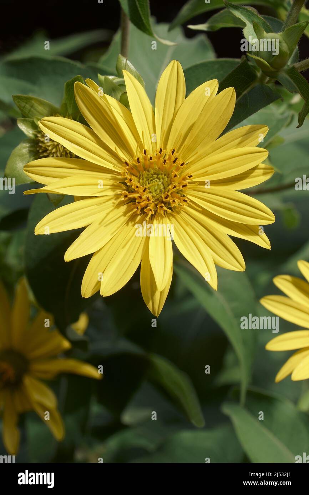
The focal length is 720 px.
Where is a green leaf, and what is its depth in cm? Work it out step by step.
Position in the image: (227, 309)
Edges: (181, 262), (244, 398)
Apparent size = √((244 − 181)² + (398 − 262)²) = 150 px
Actual size ≈ 5.2 cm
Distance = focal length × actual size ÷ apparent size = 720 × 5.2 ÷ 150 = 25.0 cm
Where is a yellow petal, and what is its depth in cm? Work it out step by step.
Position in the image: (63, 170)
Edges: (23, 168), (117, 176)
Apparent size = √((117 − 23)² + (176 − 168)²) = 94 px
Actual size ≈ 2.6 cm
Distance = focal length × actual size ÷ apparent size = 720 × 2.6 ÷ 94 = 19.9 cm
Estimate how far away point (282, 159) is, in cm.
28.0
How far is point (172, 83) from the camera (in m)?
0.202
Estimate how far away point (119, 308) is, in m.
0.267
